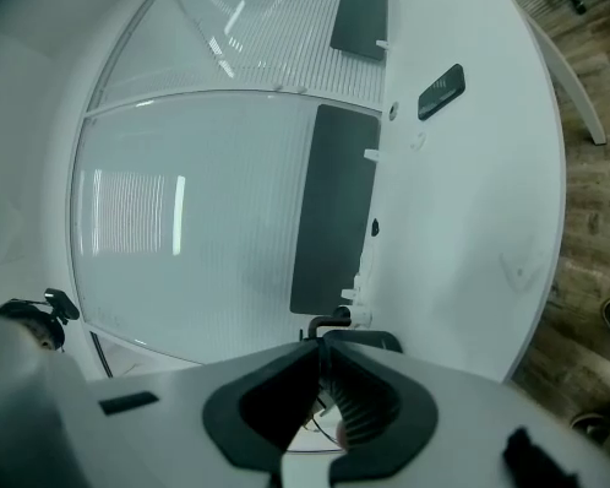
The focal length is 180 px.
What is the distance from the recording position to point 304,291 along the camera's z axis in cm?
69.3

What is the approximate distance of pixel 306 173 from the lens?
0.635m

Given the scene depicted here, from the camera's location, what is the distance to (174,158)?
0.660 m

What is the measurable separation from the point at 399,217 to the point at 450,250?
0.200 m

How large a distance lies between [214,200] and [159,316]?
0.635 metres

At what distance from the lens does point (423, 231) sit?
33.6cm

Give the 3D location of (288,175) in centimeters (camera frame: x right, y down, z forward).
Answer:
(-6.4, -25.4, 67.5)

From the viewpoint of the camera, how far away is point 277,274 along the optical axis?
2.396ft

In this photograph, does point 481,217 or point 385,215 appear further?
point 385,215

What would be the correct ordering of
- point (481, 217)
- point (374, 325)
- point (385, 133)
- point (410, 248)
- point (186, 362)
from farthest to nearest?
point (186, 362), point (385, 133), point (374, 325), point (410, 248), point (481, 217)

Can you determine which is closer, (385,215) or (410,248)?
(410,248)

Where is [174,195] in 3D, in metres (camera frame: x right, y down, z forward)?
(-0.537, -0.200, 0.682)

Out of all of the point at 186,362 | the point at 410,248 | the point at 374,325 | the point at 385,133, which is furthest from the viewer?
the point at 186,362

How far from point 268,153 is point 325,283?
53.5 cm

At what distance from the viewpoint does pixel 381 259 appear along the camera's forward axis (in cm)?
51.8

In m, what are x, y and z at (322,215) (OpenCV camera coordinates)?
(0.062, -0.103, 0.654)

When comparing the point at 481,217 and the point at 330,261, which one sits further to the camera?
the point at 330,261

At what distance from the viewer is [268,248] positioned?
2.348ft

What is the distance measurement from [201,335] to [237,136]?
34.30 inches

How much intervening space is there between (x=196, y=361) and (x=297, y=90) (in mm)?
1310

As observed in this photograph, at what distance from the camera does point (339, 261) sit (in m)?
0.679

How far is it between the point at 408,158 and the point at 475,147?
0.222 m

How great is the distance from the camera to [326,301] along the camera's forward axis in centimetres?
70.0
